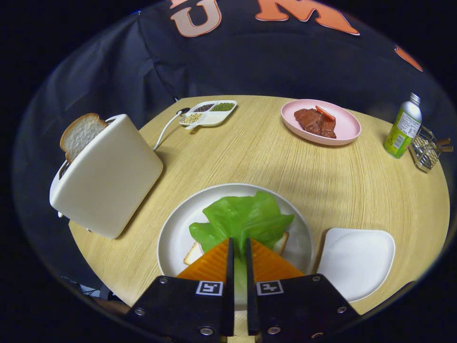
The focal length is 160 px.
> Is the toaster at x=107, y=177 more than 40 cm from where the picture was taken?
No
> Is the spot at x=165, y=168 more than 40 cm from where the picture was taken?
No
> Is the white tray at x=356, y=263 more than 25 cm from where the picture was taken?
No
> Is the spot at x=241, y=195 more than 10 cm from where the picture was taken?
Yes
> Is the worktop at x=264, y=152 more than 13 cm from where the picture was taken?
Yes
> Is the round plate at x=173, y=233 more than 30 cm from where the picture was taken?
No
